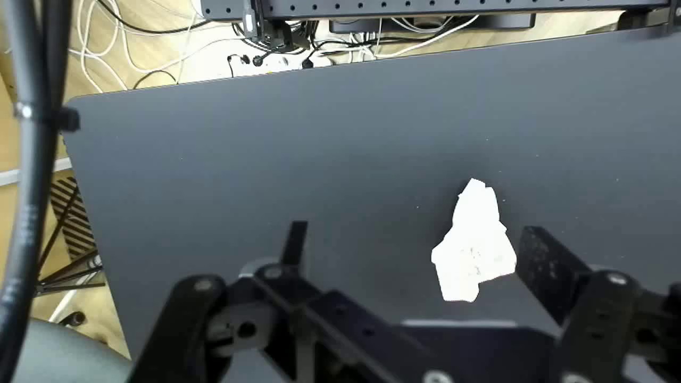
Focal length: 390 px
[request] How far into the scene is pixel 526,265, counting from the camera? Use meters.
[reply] 0.154 m.
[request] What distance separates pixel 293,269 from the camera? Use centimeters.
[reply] 12.3 cm.
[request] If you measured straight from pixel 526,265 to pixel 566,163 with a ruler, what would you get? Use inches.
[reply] 17.6 in.
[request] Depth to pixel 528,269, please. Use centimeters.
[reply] 15.2 cm.
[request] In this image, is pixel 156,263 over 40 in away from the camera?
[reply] No.
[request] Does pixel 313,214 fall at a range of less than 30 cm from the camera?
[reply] No.
